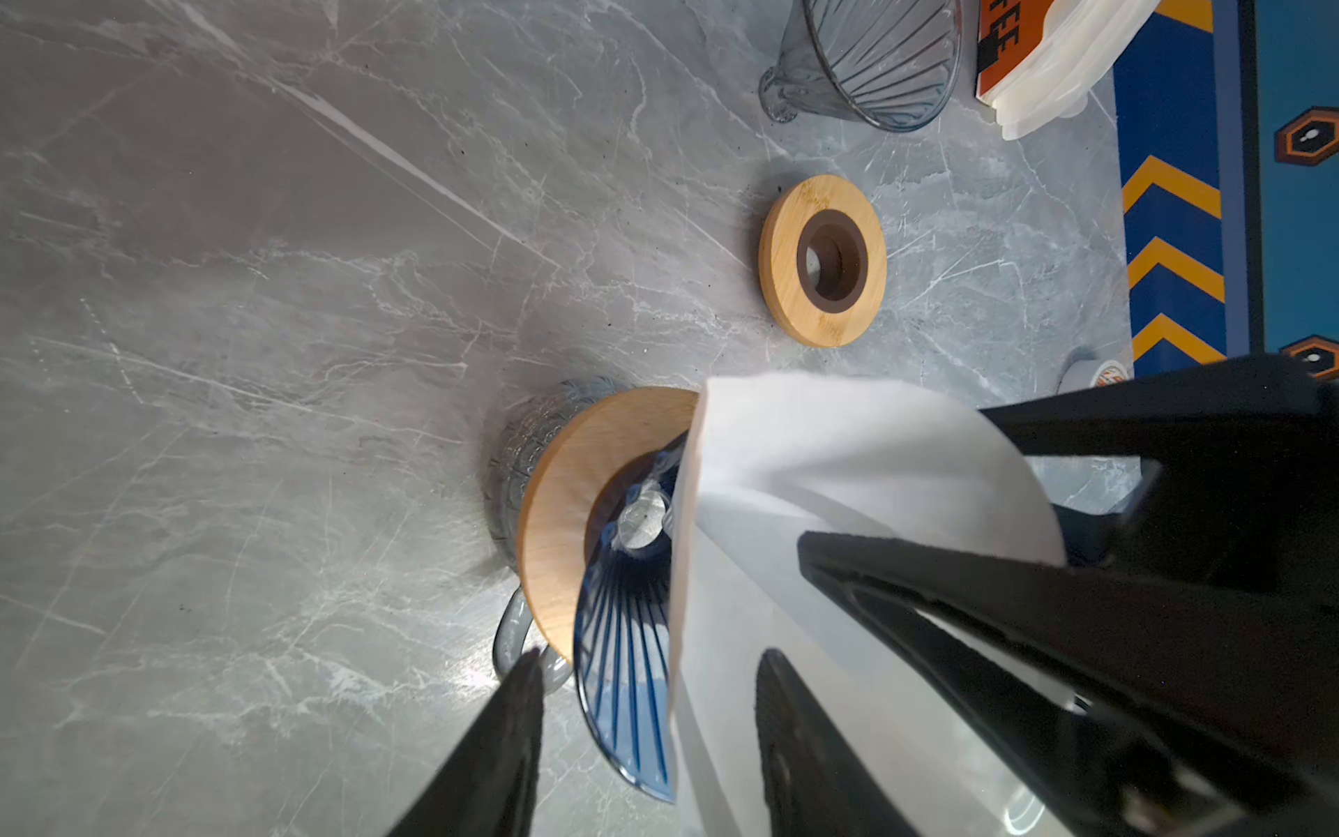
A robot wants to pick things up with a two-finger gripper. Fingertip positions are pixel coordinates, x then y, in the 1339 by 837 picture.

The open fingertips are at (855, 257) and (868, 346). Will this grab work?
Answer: No

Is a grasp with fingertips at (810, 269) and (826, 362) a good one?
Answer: Yes

